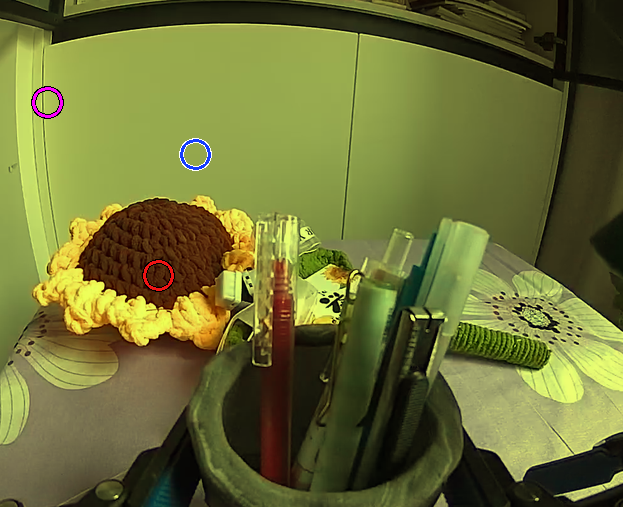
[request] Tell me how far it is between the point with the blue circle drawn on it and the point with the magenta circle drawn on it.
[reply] 10.9 inches
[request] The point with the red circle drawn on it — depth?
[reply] 10.1 inches
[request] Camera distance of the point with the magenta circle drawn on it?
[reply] 19.0 inches
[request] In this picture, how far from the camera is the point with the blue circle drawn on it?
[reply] 23.2 inches
